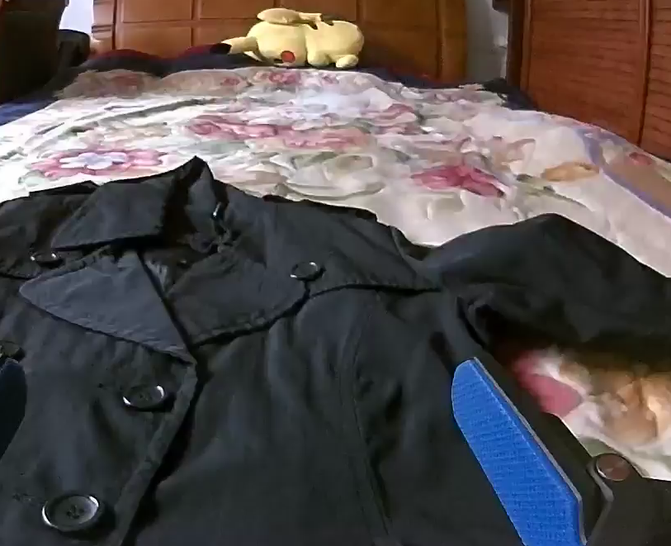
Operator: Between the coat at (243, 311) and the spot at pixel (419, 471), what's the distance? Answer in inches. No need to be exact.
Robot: It's about 7 in.
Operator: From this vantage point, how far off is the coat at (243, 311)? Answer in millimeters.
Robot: Somewhere near 332 mm.
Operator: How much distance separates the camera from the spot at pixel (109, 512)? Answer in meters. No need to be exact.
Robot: It's 0.16 m away.
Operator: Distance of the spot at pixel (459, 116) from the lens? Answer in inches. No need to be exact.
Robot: Looks like 44 in.
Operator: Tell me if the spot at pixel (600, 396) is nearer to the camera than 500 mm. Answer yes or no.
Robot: Yes.
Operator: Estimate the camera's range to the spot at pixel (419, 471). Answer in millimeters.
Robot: About 205 mm from the camera.
